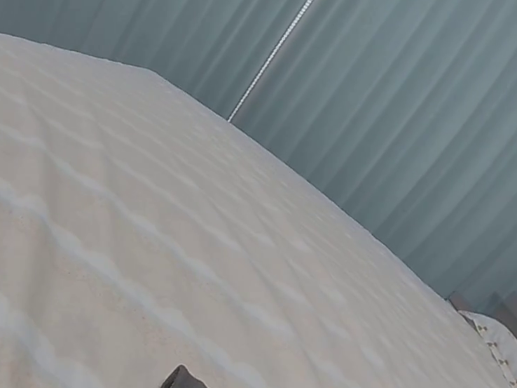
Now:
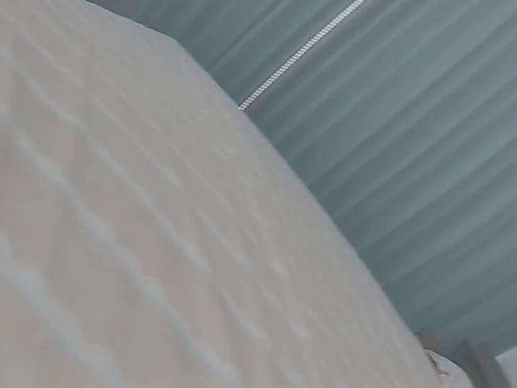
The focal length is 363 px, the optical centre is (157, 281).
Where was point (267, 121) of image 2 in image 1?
[256, 125]
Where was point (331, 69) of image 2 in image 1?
[302, 65]
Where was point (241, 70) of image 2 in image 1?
[222, 84]
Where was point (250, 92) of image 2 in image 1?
[235, 103]
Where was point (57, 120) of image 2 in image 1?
[83, 146]
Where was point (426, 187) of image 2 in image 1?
[419, 154]
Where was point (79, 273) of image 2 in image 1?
[139, 258]
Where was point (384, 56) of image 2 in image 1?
[349, 40]
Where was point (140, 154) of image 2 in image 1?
[157, 166]
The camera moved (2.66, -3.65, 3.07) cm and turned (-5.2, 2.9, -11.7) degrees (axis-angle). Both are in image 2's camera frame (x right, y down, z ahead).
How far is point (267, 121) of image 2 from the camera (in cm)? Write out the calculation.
In image 1: (256, 125)
Lens distortion: too large to triangulate
Depth ≈ 136.7 cm
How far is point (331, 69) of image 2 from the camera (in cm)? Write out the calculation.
In image 1: (302, 65)
Lens distortion: too large to triangulate
Depth ≈ 119.1 cm
